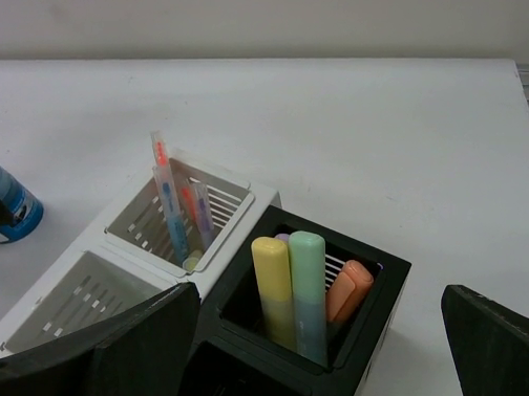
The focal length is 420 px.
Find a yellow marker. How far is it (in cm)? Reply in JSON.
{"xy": [269, 251], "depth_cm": 25.0}
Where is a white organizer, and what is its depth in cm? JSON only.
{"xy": [119, 262], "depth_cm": 27.0}
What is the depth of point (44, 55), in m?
0.604
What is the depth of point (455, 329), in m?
0.134
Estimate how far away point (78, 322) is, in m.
0.287
